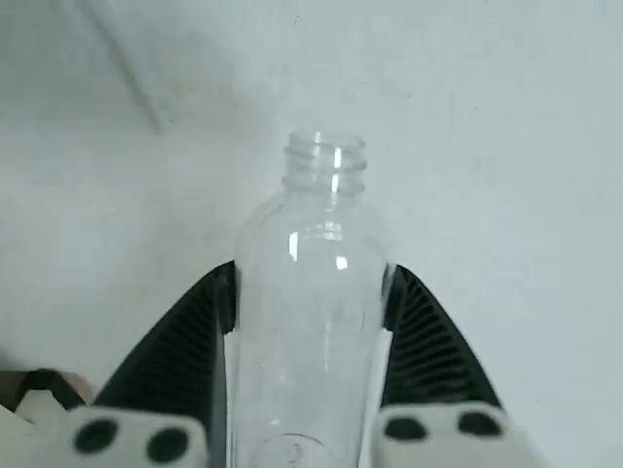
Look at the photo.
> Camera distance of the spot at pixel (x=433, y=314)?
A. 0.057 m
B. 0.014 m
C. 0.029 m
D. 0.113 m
D
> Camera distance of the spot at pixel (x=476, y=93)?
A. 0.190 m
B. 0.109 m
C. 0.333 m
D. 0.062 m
A
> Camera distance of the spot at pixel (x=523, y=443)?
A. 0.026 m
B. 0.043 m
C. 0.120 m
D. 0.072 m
D
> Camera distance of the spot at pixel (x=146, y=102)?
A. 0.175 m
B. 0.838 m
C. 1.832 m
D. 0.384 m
A
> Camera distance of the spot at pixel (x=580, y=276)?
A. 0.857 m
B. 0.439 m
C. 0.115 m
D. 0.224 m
D
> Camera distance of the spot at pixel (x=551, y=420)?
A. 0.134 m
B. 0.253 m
B
